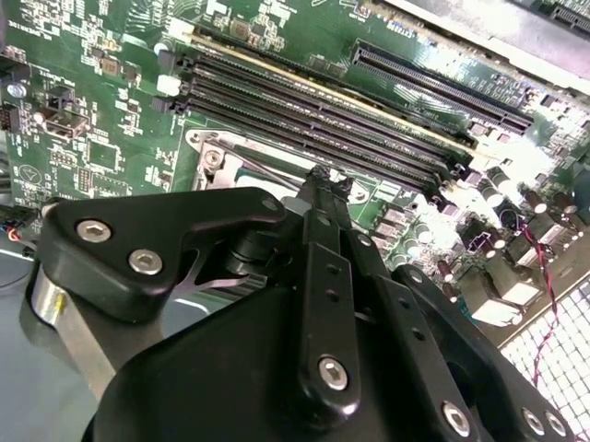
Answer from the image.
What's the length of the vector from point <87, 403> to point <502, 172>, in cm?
Somewhere around 24.9 centimetres.
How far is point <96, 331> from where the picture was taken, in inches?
Somewhere near 2.6 inches.
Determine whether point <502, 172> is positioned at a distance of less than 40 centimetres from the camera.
yes
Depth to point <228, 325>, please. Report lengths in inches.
2.8 inches, roughly.
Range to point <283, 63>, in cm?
The depth is 16.4 centimetres.
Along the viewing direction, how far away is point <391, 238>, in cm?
Roughly 22.1 centimetres.
